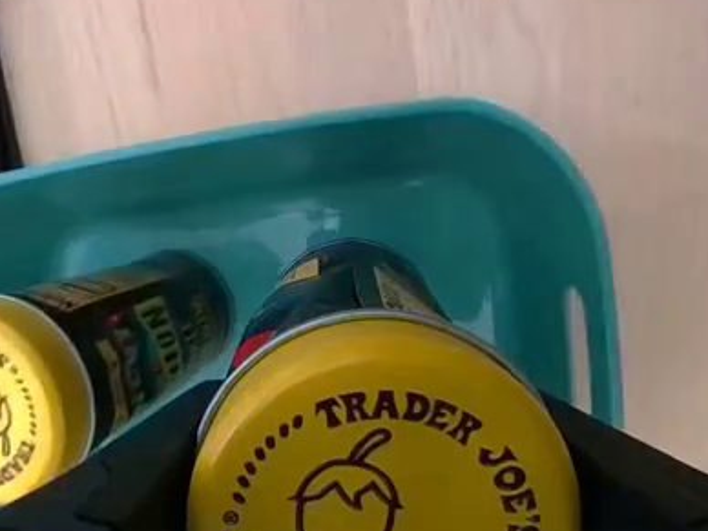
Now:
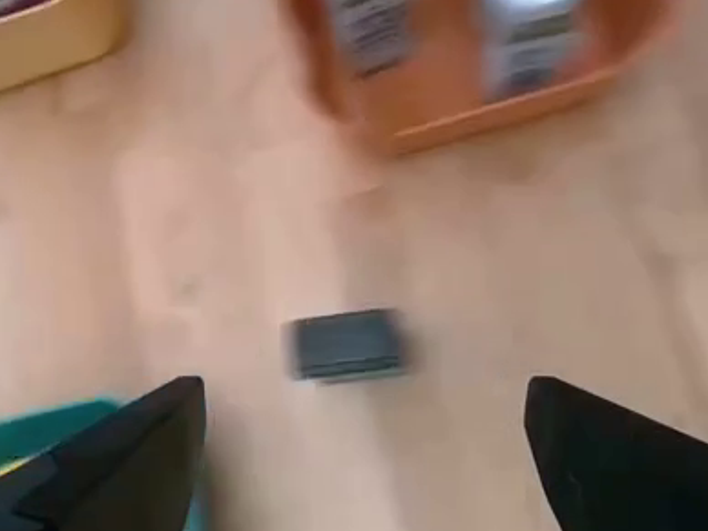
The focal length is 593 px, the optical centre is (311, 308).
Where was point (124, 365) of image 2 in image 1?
[341, 47]
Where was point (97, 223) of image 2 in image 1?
out of view
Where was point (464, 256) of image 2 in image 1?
out of view
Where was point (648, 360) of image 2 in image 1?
out of view
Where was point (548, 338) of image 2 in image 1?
out of view
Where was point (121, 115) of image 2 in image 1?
out of view
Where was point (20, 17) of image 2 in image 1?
out of view
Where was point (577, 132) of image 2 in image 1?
out of view
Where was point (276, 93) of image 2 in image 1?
out of view
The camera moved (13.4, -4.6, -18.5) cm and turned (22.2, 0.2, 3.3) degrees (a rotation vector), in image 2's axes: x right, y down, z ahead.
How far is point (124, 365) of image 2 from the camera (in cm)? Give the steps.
In image 1: (341, 47)
Lens distortion: small
Without the rotation = (341, 47) rotated by (-22.2, -0.2, -3.3) degrees = (329, 291)
Parallax in x = 329 - 124 = 205 px
Pixels from centre = 329 - 311 = 18 px
Depth = (focal length · move right - pixels from centre · move ahead) / parallax = (593 · 13.4 - 18 · (-18.5)) / 205 = (7946.2 - (-333)) / 205 = 8279.2 / 205 = 40.4 cm
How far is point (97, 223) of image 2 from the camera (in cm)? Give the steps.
In image 1: out of view, so can't triangulate
Depth by eye ≈ 42.3 cm
